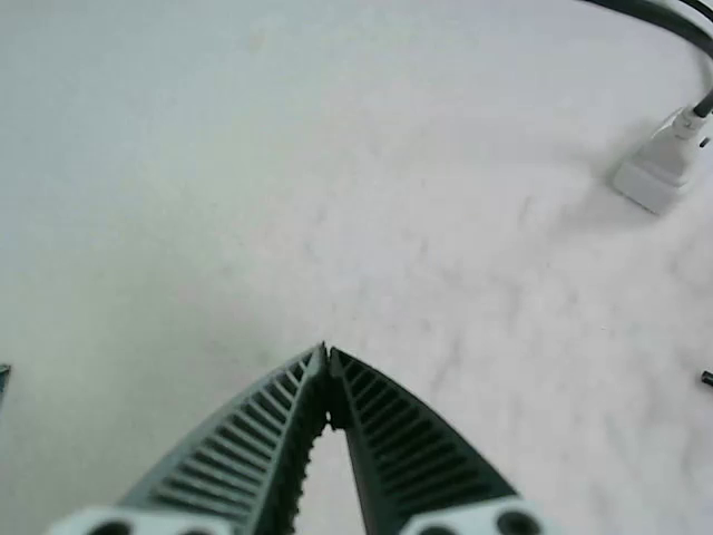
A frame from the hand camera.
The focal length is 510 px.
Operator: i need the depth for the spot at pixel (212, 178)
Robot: about 0.241 meters
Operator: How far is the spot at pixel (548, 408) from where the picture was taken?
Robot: about 0.184 meters
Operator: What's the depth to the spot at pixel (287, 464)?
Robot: about 0.088 meters
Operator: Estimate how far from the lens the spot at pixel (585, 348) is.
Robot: about 0.191 meters
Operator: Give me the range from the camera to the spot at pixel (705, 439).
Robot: about 0.174 meters
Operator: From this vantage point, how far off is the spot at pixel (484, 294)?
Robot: about 0.203 meters
